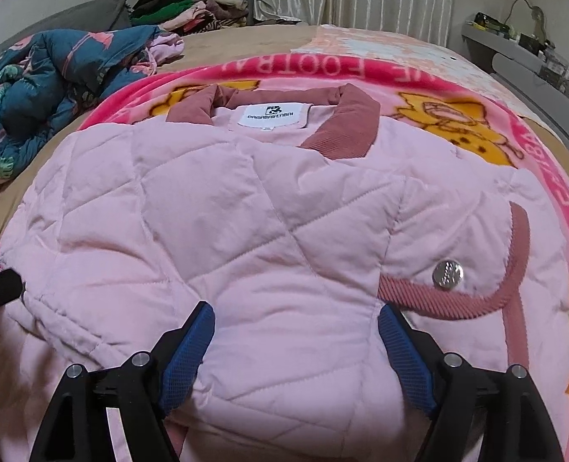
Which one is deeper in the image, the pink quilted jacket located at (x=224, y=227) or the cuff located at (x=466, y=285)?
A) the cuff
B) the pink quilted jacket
B)
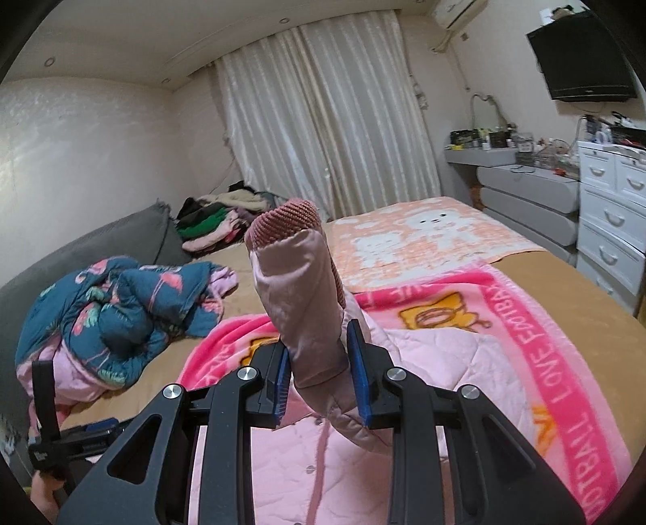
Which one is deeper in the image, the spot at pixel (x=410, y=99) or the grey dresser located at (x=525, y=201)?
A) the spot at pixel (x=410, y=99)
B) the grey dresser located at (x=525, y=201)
A)
